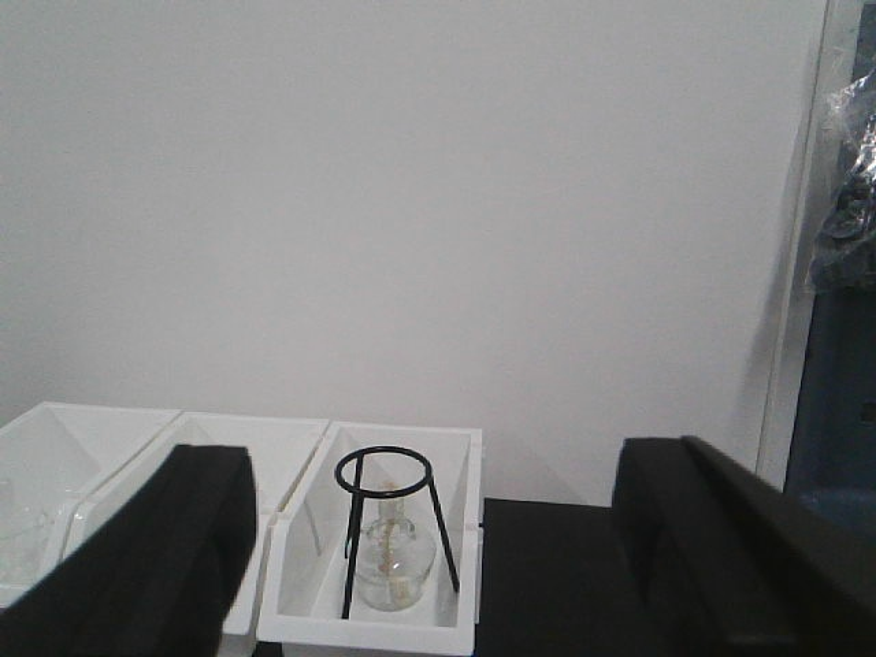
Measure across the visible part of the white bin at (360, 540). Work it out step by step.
Real size ≈ 15.3 cm
Endpoints: (272, 536), (478, 547)
Size in the image = √((478 - 272)² + (547 - 536)²) = 206 px
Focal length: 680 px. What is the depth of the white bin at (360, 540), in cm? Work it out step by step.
Distance = focal length · real size / size in the image = 680 · 15.3 / 206 = 50.5 cm
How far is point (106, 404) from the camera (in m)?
0.79
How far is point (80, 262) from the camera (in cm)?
74.4
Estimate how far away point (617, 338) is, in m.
0.70
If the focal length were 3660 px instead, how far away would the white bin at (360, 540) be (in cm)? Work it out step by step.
Distance = focal length · real size / size in the image = 3660 · 15.3 / 206 = 271.8 cm
